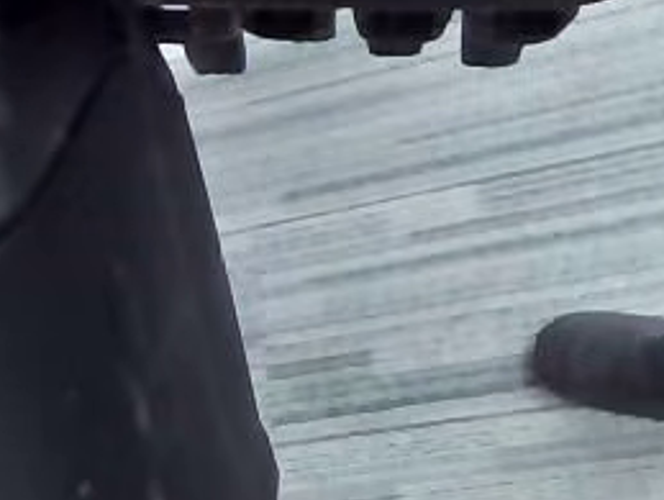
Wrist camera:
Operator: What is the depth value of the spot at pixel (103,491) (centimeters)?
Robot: 6.0 cm.
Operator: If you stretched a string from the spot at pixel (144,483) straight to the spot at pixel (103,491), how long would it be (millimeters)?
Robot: Somewhere around 4 mm.
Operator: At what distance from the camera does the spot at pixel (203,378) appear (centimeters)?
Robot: 7.4 cm.
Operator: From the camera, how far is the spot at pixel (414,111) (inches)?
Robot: The depth is 25.9 in.
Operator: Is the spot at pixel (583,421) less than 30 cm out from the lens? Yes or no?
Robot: no
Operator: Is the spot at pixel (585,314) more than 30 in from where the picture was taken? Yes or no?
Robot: no
